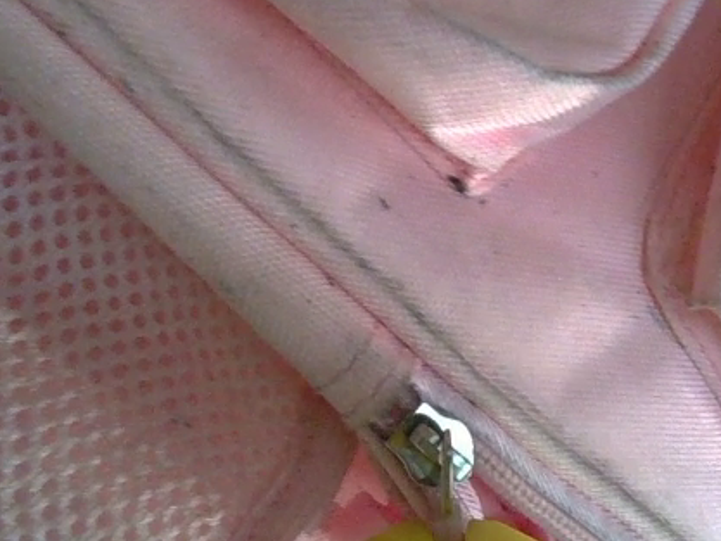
From where the picture was taken, the surface at [545, 71] is about 9.2 cm away.
Comparing how far the surface at [125, 490] and the surface at [720, 384] are from the camera, the farther is the surface at [720, 384].
The distance from the camera to the surface at [275, 512] is 9.2 cm.
